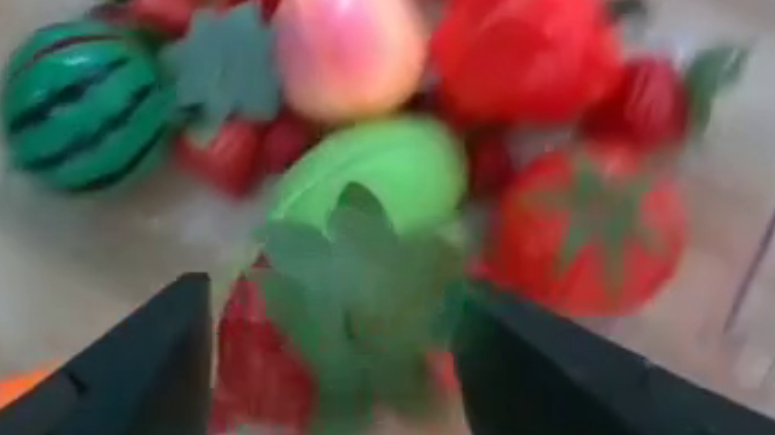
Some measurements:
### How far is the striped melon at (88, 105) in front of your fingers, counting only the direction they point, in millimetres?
132

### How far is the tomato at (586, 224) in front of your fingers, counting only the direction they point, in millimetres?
97

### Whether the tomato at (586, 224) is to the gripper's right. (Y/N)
Y

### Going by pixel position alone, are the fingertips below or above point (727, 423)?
above

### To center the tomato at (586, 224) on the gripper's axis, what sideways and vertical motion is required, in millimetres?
right by 77 / down by 30

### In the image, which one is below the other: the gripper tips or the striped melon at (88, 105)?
the gripper tips

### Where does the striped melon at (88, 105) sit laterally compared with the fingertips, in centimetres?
left by 7.3

